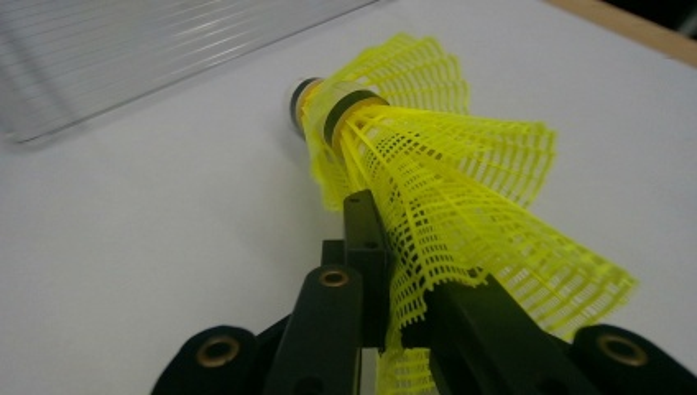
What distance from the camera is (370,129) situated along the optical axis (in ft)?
0.359

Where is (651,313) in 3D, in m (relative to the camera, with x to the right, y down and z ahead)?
(0.116, 0.044, 0.135)

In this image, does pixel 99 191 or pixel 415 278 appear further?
pixel 99 191

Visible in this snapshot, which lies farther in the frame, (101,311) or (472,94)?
(472,94)

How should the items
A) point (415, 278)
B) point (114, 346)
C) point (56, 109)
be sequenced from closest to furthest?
point (415, 278)
point (114, 346)
point (56, 109)

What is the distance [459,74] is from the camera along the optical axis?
19.1 centimetres

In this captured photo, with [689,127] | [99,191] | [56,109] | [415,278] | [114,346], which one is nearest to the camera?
[415,278]

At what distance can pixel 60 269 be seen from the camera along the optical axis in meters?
0.126

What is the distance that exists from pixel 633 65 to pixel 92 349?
32.7cm

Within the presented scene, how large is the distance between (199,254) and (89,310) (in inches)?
1.51

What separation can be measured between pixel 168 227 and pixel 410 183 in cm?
10.1

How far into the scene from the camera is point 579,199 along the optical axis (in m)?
0.164

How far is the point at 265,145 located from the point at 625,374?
0.491 feet

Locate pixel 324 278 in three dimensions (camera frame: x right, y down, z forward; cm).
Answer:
(-0.5, 1.6, 7.0)

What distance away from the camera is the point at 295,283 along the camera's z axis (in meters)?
0.130

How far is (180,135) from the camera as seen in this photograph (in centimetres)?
16.7

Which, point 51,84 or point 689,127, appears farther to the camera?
point 689,127

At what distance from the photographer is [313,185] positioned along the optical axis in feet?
0.514

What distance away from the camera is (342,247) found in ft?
0.273

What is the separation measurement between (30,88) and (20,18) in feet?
0.219

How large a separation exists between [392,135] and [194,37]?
170mm

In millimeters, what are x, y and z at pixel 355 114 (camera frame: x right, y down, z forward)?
(3, -27, 117)

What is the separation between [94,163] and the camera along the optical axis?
0.154 meters
